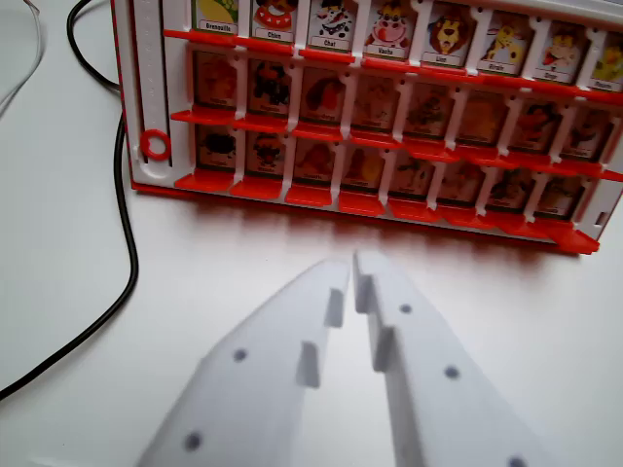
the depth at the lion near (450, 34)?
=> 0.181 m
the depth at the spot at pixel (18, 179)?
=> 0.226 m
the depth at the cow near (392, 24)?
=> 0.180 m
the depth at the spot at pixel (498, 31)?
=> 0.179 m
the depth at the spot at pixel (606, 59)?
=> 0.181 m
the depth at the spot at pixel (228, 72)?
=> 0.195 m
Give me the range from the camera to the spot at pixel (487, 344).
=> 0.207 m
